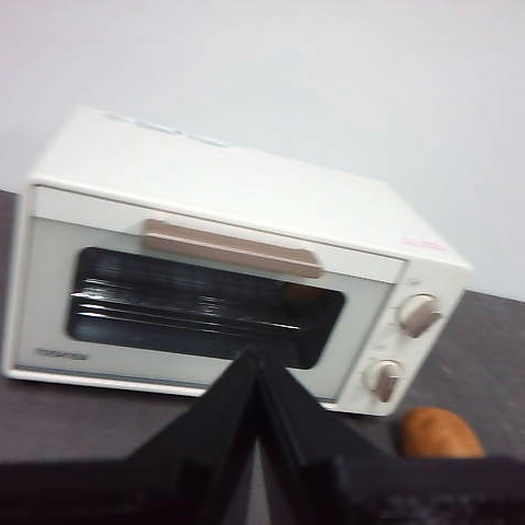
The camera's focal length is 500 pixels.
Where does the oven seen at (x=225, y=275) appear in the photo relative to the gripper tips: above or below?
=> above
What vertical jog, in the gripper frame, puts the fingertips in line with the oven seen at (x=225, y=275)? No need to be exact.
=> down 3 inches
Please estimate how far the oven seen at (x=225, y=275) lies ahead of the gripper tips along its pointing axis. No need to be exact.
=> approx. 10 inches
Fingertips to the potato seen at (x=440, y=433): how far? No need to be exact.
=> approx. 16 inches
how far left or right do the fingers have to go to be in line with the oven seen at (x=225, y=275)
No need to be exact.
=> left 1 inch
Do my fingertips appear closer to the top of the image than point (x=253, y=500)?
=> yes
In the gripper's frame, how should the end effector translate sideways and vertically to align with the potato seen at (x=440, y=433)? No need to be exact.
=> right 7 inches / down 9 inches
